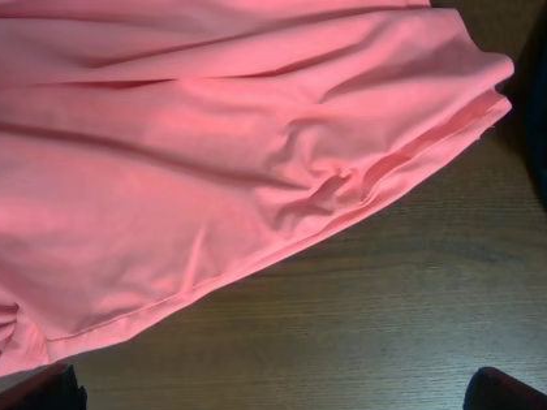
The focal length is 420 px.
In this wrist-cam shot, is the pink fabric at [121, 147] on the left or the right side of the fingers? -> left
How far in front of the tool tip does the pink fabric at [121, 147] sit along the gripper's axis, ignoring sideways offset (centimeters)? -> 19.7
